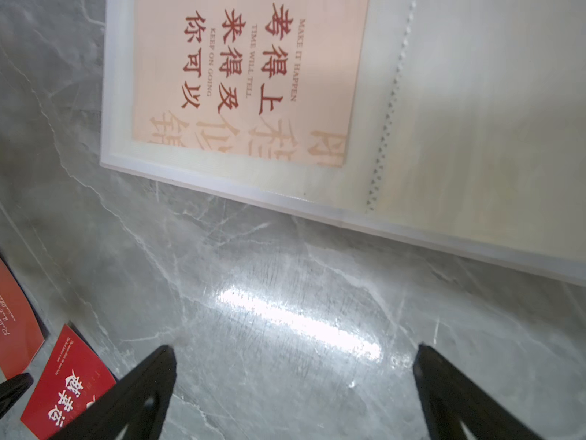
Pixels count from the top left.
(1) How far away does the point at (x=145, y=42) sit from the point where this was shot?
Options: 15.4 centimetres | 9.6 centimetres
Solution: 15.4 centimetres
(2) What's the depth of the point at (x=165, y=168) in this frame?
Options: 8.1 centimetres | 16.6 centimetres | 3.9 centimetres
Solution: 16.6 centimetres
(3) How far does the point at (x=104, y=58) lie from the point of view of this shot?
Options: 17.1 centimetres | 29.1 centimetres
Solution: 17.1 centimetres
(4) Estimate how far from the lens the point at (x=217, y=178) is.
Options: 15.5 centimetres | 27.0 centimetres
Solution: 15.5 centimetres
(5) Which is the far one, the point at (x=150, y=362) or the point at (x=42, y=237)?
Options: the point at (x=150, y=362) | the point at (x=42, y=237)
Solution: the point at (x=42, y=237)
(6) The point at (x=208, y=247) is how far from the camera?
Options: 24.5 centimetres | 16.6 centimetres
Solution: 16.6 centimetres
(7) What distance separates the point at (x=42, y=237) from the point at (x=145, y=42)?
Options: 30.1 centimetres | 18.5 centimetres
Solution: 18.5 centimetres
